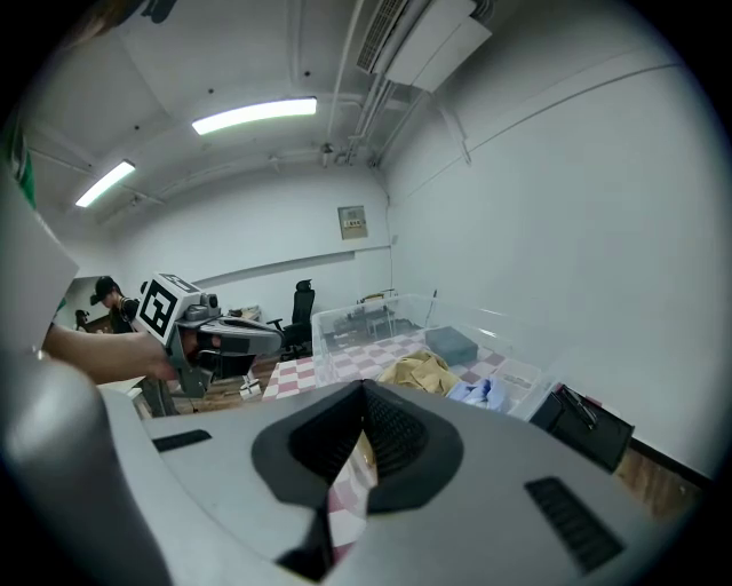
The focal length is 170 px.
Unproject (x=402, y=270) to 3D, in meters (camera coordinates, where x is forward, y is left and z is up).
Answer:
(2.885, -0.633, 0.458)

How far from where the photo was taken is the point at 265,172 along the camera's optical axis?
2.229m

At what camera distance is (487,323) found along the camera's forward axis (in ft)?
1.273

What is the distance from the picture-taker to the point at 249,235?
236.0 cm

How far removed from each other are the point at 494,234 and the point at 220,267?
3619mm

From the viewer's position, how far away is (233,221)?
223.9cm

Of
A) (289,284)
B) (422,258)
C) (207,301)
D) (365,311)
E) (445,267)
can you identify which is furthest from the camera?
(289,284)

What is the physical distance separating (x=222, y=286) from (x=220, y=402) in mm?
1838

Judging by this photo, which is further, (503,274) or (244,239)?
(244,239)

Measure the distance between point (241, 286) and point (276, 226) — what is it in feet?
3.776

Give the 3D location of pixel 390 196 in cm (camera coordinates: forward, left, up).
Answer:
(269.1, -43.9, 173.4)

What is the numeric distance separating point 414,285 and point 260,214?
270.2cm

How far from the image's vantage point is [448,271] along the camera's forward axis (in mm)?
1886

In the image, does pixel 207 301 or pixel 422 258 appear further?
pixel 422 258

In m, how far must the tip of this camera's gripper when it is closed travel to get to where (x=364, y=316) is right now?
0.587

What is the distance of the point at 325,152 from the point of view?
1.894 metres

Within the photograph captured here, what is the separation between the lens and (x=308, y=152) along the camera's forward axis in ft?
6.729

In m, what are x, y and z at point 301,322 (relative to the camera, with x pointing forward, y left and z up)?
(2.258, 0.864, -0.335)

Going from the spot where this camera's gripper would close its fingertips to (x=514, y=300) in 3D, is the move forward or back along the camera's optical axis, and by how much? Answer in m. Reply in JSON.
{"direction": "forward", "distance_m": 1.081}

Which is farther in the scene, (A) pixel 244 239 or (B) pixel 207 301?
(A) pixel 244 239

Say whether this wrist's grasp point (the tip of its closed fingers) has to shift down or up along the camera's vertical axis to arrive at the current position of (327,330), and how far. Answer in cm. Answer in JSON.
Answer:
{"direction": "down", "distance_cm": 6.7}

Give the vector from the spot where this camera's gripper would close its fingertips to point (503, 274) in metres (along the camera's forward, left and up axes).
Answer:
(1.132, -1.195, 0.254)

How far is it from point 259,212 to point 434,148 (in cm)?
261.9

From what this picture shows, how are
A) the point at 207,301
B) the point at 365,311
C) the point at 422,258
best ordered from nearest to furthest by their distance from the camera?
the point at 207,301
the point at 365,311
the point at 422,258

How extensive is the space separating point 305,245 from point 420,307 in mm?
2448

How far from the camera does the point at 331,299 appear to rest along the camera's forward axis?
2976mm

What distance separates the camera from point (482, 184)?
118.8 cm
